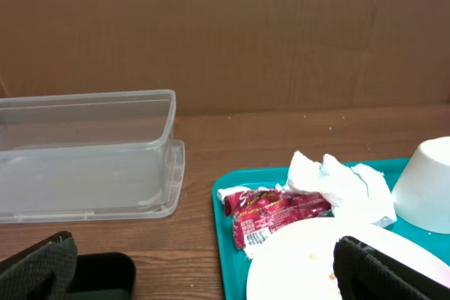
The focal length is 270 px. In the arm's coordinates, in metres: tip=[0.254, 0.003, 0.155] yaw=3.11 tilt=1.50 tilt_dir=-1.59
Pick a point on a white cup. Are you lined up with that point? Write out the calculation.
White cup: at (432, 191)
Where the gripper would land if lowered vertically: below the image
Offset right in the image ≈ 0.234 m
Offset up in the image ≈ 0.158 m
Image right, in the arm's axes = (cos(yaw), sin(yaw)) = (cos(3.11), sin(3.11)) = (-1.000, 0.032)
Image up, in the arm's axes = (-sin(yaw), cos(yaw)) = (-0.032, -1.000)
Move = offset right × image right + offset up × image up = 0.234 × (-1.000, 0.032) + 0.158 × (-0.032, -1.000) = (-0.239, -0.151) m
New position = tip + move = (0.254, 0.003) + (-0.239, -0.151) = (0.015, -0.148) m
Length of the move = √((-0.239)² + (-0.151)²) = 0.283 m
Lined up (within 0.02 m)? 0.283 ≥ 0.02, so no
